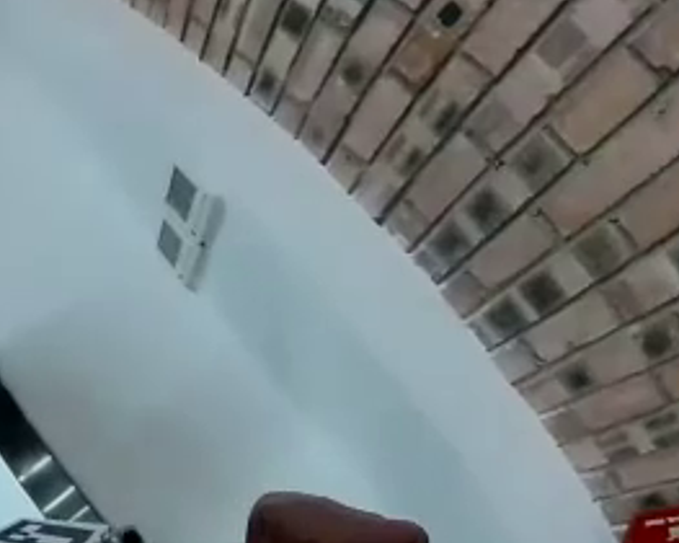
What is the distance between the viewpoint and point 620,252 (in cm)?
41.0

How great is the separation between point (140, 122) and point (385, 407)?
56.0cm

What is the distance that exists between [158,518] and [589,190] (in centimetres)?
62.9

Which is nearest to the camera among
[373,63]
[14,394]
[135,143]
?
[14,394]

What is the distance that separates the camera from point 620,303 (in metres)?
0.422

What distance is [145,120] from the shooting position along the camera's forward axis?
1.916ft

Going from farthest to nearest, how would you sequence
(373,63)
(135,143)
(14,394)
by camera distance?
(135,143), (373,63), (14,394)

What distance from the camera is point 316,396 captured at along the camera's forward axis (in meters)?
0.535

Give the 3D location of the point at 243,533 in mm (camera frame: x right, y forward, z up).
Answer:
(-121, 409, -330)

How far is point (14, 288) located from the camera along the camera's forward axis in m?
0.459

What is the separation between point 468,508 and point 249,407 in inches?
13.24

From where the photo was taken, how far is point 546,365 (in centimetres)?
50.2

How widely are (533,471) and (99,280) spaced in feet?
2.253

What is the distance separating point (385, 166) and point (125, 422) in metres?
0.488

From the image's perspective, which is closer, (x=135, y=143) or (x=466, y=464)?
(x=466, y=464)

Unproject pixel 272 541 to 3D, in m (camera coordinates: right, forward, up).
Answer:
(-0.036, 0.178, -0.148)

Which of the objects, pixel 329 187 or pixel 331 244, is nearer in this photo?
pixel 331 244

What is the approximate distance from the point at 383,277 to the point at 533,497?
361 millimetres

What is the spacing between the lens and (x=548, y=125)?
0.422m

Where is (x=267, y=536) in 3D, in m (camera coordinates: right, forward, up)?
(-0.040, 0.182, -0.148)

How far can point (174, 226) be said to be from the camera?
553 millimetres

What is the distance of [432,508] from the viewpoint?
0.469 meters

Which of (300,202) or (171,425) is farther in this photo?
(300,202)
